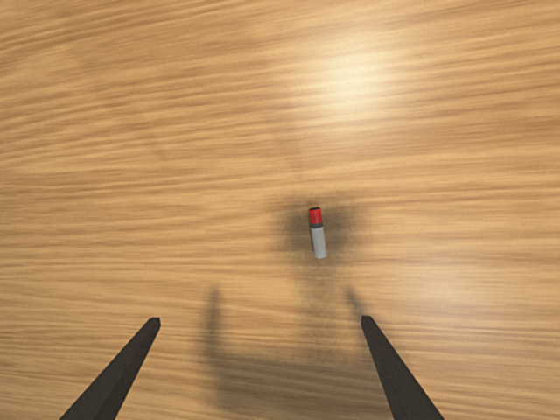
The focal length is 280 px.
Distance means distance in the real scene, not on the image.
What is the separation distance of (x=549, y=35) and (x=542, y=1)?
22mm

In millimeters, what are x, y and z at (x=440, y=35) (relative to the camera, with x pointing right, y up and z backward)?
(112, 122, -196)

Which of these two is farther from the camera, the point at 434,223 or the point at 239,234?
the point at 239,234

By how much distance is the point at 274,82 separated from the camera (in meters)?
0.226

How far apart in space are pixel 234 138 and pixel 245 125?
0.015 metres

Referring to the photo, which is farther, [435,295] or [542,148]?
[435,295]

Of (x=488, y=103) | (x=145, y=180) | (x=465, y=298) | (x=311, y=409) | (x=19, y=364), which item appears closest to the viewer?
(x=488, y=103)

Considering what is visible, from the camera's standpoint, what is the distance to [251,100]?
232 millimetres

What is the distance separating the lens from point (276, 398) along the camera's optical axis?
30.4cm

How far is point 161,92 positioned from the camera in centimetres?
24.6

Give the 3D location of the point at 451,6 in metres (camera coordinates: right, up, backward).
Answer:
(0.117, 0.139, -0.191)

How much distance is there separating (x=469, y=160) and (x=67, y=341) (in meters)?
0.473

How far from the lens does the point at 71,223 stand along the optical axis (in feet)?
0.987

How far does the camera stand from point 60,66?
0.259m

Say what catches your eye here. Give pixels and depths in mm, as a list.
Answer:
- battery (318, 232): 238 mm

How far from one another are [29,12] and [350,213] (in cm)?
33.8

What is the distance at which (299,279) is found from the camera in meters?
0.264

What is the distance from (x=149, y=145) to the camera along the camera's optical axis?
0.261m
